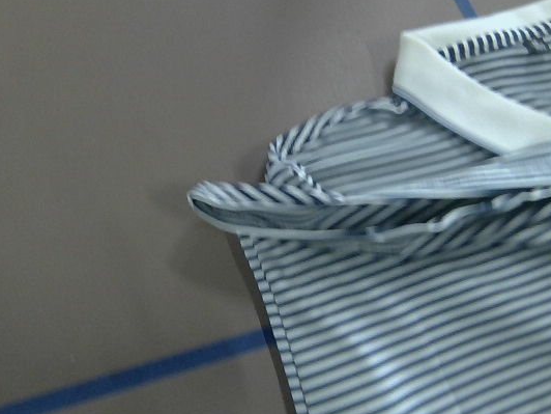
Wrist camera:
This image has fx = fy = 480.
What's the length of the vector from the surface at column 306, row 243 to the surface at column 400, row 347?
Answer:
Roughly 71 millimetres in a straight line.
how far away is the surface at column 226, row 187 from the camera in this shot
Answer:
I'd say 266 millimetres.
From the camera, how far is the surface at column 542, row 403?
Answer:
245 millimetres or so.
